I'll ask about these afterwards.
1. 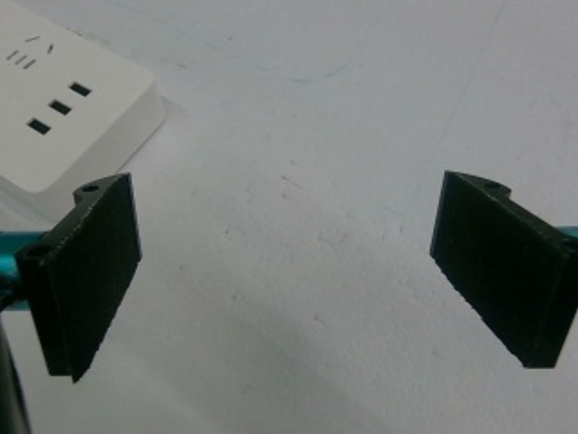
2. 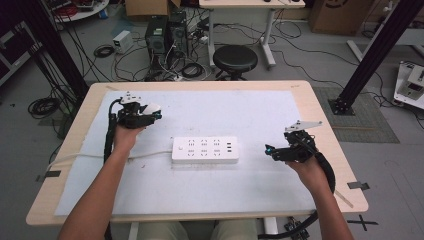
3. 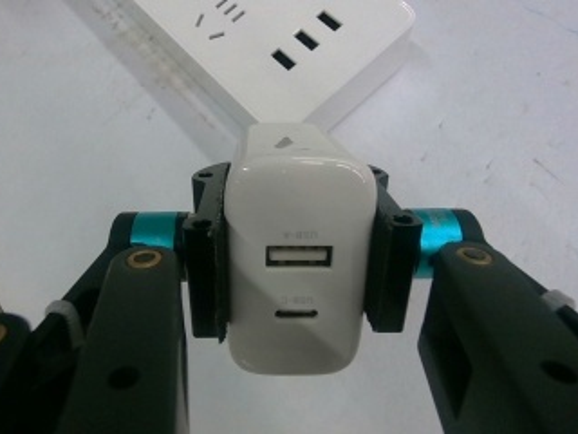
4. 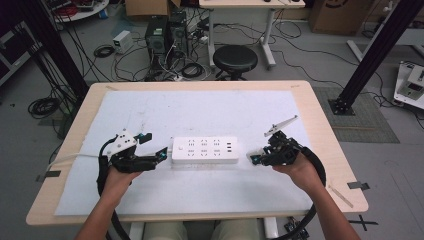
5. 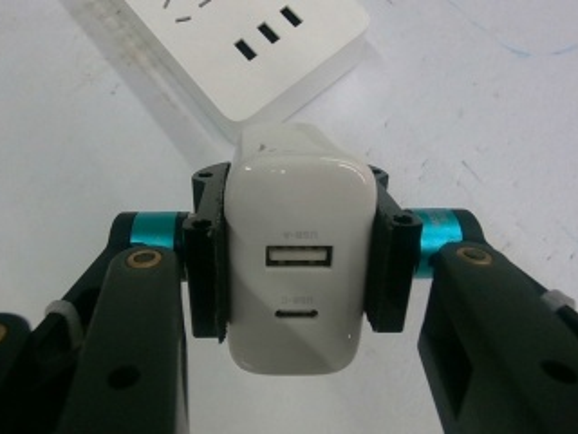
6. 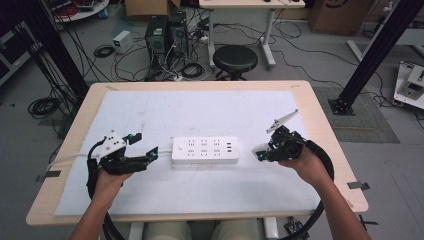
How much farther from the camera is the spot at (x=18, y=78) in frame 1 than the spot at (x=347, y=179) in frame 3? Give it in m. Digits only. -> 0.100
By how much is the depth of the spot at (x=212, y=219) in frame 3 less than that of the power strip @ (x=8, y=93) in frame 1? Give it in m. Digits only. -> 0.098
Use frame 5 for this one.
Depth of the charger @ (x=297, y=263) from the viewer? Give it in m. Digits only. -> 0.093
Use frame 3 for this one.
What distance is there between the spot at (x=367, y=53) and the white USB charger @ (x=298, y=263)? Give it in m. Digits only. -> 0.121
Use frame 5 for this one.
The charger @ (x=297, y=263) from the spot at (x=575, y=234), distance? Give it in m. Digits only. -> 0.172
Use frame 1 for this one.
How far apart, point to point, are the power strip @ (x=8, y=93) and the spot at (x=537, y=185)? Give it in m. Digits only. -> 0.279
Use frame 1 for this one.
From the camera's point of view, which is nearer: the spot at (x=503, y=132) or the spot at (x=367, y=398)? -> spot at (x=367, y=398)
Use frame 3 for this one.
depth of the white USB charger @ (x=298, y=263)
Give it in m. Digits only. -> 0.092
